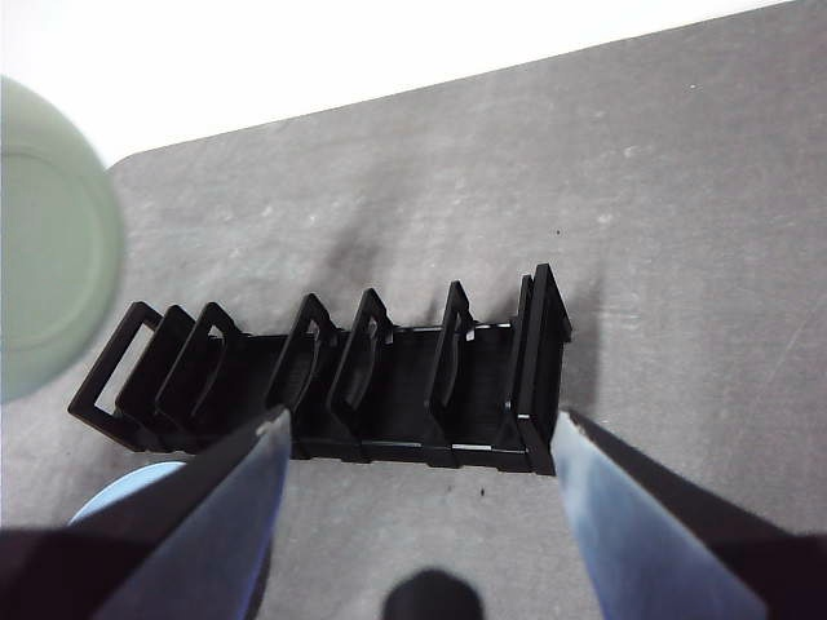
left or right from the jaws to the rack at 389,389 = left
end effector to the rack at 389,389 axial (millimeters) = 289
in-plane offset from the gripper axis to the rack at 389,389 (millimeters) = left 26 / down 153
